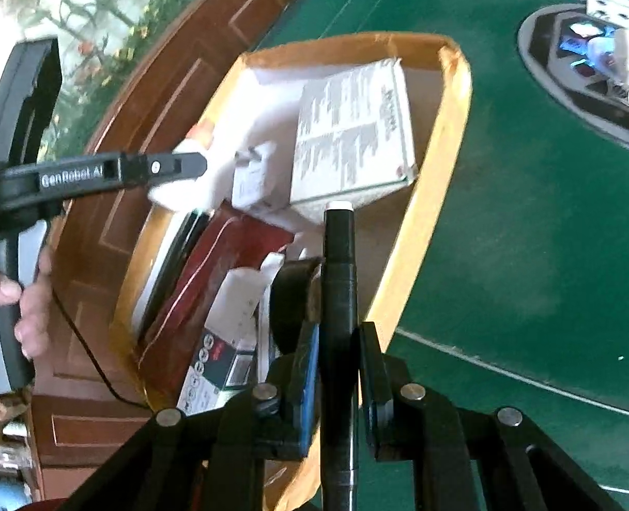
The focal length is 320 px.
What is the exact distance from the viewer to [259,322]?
179mm

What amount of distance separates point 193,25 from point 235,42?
0.20 metres

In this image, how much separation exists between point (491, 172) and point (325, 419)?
0.544 ft

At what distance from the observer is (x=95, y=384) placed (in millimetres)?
846

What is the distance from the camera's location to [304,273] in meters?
0.15

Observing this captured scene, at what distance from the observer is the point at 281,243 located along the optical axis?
0.21m

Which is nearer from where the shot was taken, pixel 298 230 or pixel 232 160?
pixel 298 230

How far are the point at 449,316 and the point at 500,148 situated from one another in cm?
11.2

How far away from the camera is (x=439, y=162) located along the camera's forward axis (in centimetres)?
15.8

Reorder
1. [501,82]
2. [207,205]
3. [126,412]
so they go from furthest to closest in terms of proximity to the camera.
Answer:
[126,412] > [207,205] > [501,82]

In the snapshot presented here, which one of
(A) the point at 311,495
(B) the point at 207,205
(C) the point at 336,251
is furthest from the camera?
(B) the point at 207,205

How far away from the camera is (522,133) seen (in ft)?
0.54

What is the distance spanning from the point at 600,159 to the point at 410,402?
0.19 m

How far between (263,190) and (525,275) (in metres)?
0.17

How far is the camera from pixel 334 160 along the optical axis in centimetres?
17.1

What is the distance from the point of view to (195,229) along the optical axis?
0.867 feet

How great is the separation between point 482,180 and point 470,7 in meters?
0.21

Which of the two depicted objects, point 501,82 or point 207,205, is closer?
point 501,82

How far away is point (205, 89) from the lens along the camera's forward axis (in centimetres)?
93.9

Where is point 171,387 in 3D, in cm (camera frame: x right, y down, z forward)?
(-10.3, 9.4, 19.7)

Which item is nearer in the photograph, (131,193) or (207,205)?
(207,205)

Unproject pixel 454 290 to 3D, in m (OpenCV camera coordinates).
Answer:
(0.077, 0.020, 0.163)

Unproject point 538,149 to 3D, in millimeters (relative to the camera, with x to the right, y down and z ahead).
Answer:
(141, -67, 157)
